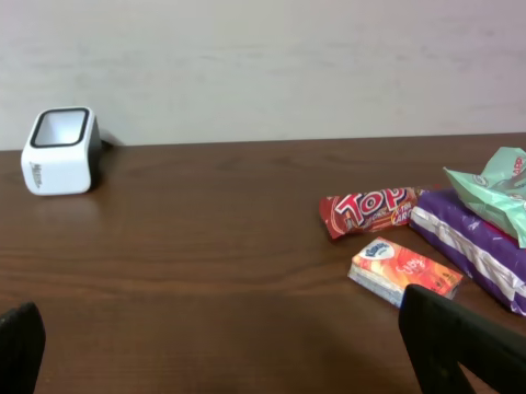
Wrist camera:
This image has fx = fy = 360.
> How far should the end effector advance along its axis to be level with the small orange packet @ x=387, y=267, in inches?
The small orange packet @ x=387, y=267: 6.9 in.
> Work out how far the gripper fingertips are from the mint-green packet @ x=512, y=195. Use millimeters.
About 320 mm from the mint-green packet @ x=512, y=195.
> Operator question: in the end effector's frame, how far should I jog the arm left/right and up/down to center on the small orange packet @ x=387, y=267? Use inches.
The alignment correction needed for the small orange packet @ x=387, y=267 in the gripper's frame is 5.8 in to the right and 4.2 in down.
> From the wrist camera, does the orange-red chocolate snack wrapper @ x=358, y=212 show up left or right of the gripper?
Right, as far as I can tell.
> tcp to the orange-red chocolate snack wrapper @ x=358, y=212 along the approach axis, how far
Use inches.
9.9 in from the fingertips.
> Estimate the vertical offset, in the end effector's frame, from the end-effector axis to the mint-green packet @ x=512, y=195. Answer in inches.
In gripper coordinates, the vertical correction needed to align with the mint-green packet @ x=512, y=195 is 2.0 in down.
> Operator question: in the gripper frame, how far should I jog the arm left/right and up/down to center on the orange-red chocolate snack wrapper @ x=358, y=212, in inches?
Go 5.9 in to the right and 3.7 in down.
